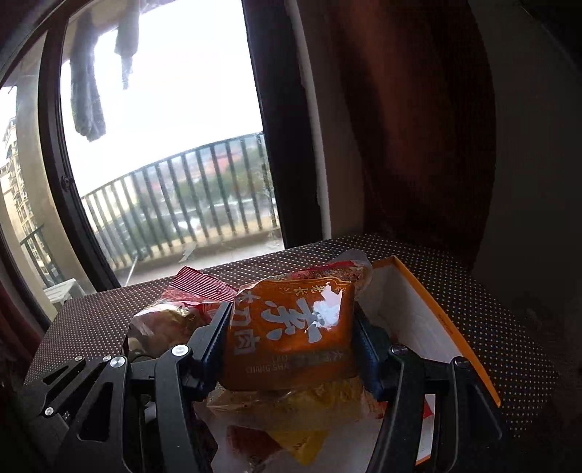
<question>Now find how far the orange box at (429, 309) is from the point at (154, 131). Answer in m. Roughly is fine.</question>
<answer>roughly 0.74 m</answer>
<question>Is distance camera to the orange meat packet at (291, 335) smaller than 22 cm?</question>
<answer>yes</answer>
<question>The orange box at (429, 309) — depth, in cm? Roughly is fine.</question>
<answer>roughly 20 cm</answer>
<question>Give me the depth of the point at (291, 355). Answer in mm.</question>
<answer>roughly 86 mm</answer>
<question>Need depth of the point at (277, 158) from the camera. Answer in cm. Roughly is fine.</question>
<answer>roughly 57 cm</answer>
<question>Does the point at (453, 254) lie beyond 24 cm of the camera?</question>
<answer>yes</answer>
